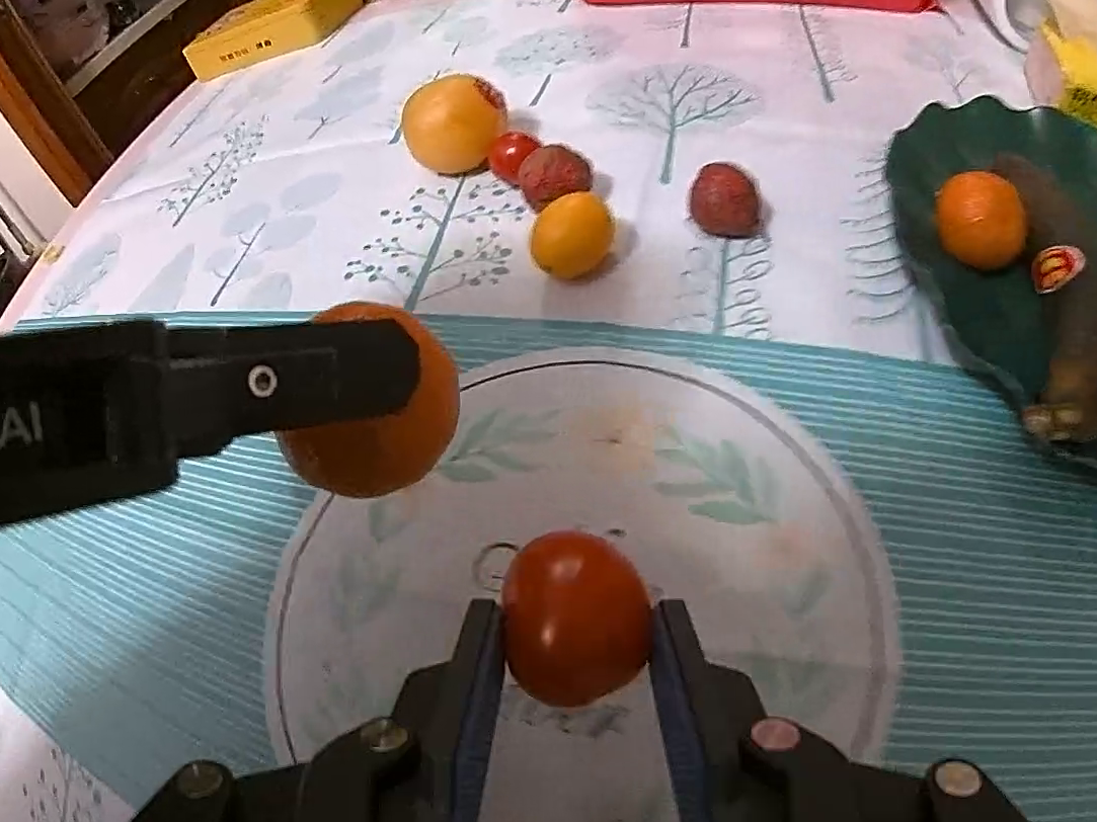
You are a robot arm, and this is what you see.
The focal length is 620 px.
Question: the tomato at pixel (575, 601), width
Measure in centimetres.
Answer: I'd estimate 2.8 centimetres.

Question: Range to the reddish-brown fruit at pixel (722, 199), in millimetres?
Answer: Maybe 222 millimetres.

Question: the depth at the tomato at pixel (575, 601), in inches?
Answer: The camera is 4.5 inches from the tomato at pixel (575, 601).

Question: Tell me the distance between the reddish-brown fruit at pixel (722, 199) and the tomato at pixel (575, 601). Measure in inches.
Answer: approx 7.0 inches

